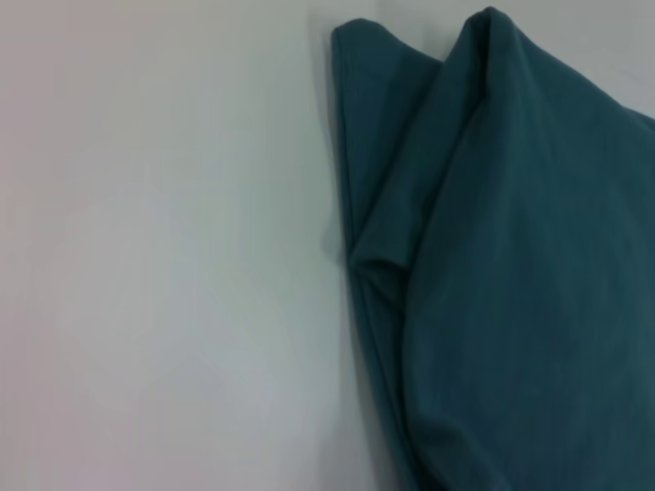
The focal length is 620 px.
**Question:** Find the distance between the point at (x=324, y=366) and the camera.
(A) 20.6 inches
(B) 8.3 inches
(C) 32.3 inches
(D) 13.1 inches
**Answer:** B

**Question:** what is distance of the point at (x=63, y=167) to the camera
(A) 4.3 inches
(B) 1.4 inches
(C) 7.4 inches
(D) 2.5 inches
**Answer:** C

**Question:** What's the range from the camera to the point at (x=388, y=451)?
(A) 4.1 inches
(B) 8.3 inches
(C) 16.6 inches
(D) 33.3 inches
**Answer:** B

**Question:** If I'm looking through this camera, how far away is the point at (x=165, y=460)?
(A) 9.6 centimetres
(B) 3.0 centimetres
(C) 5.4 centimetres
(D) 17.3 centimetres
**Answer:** D

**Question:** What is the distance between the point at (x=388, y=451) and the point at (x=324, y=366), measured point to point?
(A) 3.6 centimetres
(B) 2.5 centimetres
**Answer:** A

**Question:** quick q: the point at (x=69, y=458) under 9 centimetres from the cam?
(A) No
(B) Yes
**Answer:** A

